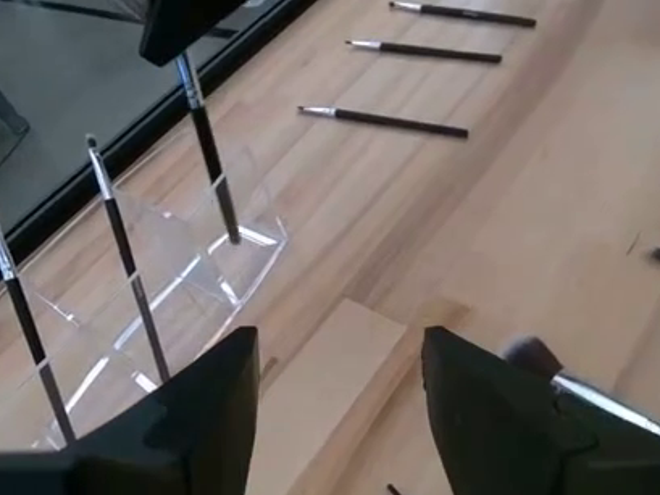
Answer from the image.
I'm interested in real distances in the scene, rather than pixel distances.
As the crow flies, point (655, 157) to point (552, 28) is 15.8 cm.
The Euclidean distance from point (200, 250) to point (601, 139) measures 26.2 cm.
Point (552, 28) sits 41.5 cm from the camera.
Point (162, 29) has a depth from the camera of 23.6 cm.
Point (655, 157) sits 31.0 cm from the camera.
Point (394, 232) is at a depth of 32.0 cm.
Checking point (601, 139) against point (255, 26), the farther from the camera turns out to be point (255, 26).
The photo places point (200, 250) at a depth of 35.0 cm.
